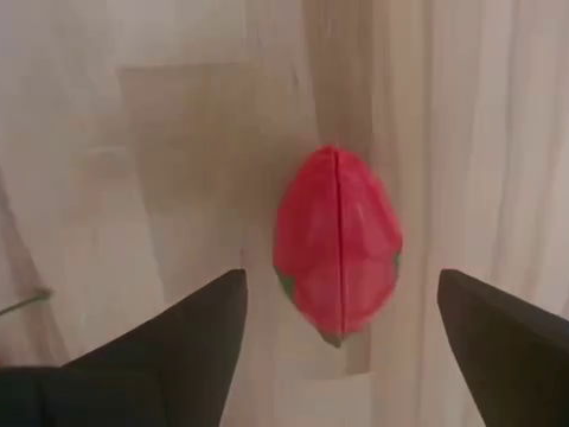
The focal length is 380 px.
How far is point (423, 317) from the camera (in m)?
0.200
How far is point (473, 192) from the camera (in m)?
0.180
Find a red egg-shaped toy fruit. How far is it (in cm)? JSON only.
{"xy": [337, 248], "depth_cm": 12.6}
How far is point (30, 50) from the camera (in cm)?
12.8
